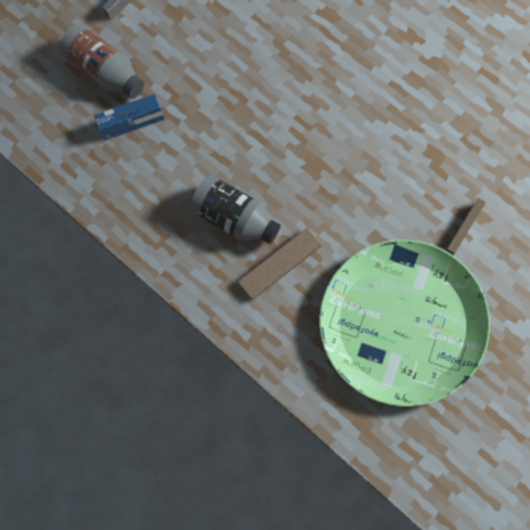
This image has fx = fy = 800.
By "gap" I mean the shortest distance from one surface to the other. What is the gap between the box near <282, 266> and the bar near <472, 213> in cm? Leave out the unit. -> 16.3
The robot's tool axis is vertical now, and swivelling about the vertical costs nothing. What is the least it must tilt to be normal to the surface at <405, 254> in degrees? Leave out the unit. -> 39
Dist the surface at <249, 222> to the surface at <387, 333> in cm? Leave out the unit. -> 22.9
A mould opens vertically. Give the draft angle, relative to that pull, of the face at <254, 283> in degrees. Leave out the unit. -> 89
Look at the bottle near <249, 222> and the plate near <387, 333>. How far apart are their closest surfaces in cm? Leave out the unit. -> 9.4
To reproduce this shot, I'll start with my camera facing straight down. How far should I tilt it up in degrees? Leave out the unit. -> 14
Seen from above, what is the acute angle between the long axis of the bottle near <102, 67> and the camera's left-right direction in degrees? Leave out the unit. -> 39
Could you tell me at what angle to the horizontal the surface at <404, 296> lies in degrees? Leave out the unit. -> 0
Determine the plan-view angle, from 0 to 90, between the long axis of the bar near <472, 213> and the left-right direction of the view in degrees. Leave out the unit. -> 58
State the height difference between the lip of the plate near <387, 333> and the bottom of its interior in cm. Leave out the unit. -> 2.1
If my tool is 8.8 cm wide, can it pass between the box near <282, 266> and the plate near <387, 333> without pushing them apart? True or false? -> False
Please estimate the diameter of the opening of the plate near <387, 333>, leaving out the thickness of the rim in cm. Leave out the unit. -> 21.1
